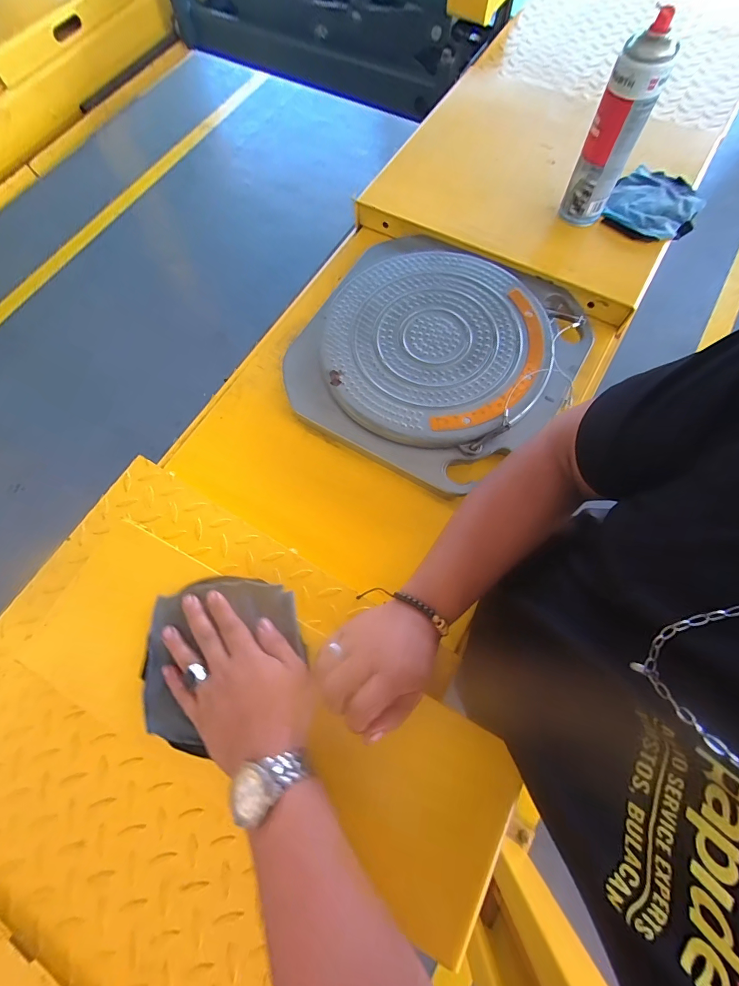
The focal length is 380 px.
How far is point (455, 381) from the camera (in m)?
0.551
